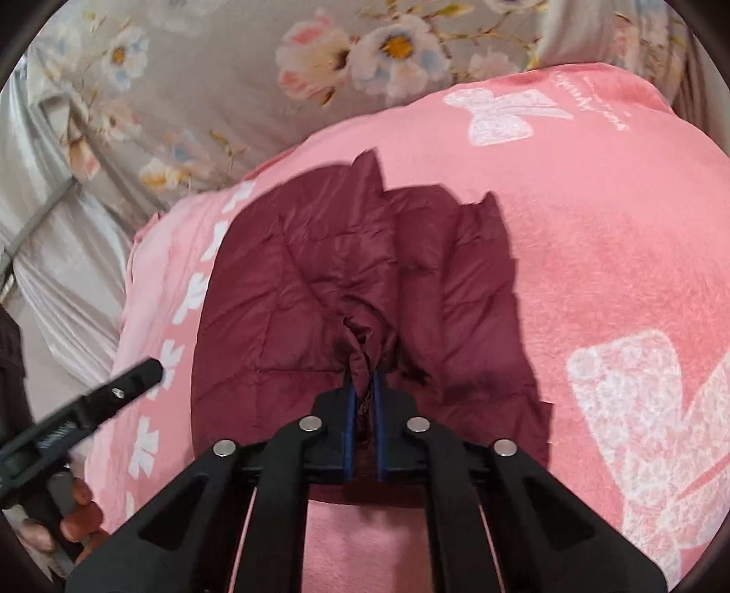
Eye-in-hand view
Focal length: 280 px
Is the surface at column 403, row 119 out past 44 inches from the camera? True or false?
False.
Which is nearest the camera out of the surface at column 386, row 264 and the surface at column 391, row 102?
surface at column 386, row 264
With the surface at column 529, row 427 as zero, what's the depth of the surface at column 593, row 306? Use inches. Just the number.
1.8
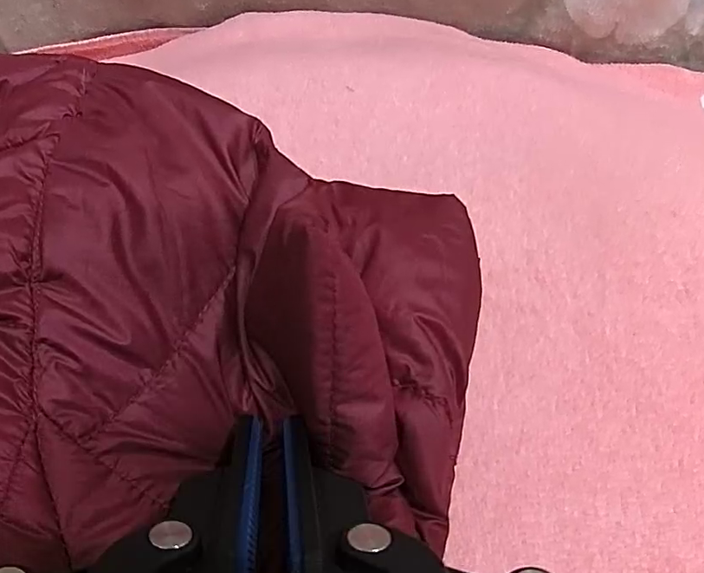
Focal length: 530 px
Is the surface at column 611, row 193 out past 10 inches from the camera? True or false?
False.
Which is nearest the camera out of the surface at column 66, row 51 and the surface at column 157, row 165?
surface at column 157, row 165
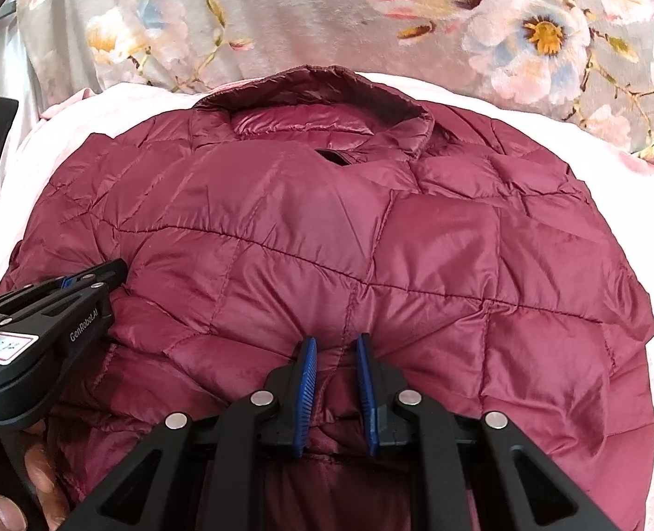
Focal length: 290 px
Is the surface at column 389, row 99 out past 5 inches from the camera? True or false?
True.
Which is nearest the camera out of the surface at column 357, row 265 and the surface at column 382, row 385?
surface at column 382, row 385
